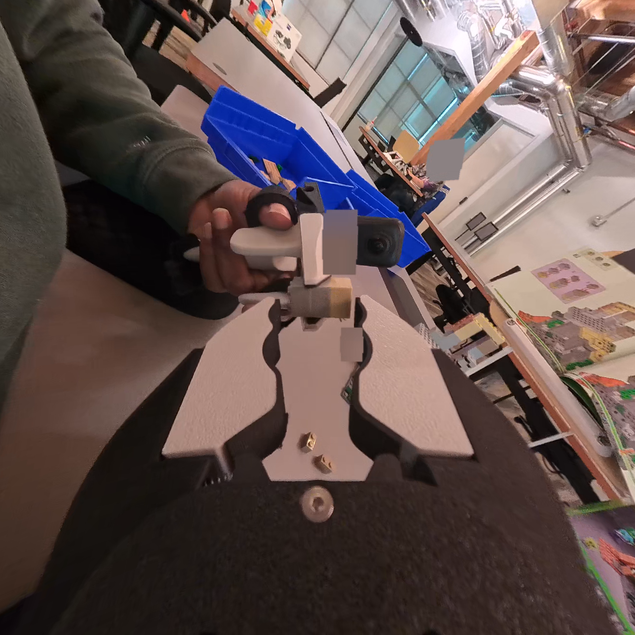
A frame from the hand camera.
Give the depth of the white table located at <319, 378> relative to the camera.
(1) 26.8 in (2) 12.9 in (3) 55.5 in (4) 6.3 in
2
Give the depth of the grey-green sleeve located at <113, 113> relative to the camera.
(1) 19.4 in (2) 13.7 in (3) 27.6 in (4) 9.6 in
4
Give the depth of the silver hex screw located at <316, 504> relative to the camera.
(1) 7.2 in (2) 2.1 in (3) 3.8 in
2
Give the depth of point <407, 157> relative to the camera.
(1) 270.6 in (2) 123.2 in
2
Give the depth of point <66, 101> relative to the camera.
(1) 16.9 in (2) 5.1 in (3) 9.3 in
3
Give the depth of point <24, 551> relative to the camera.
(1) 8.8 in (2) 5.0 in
2
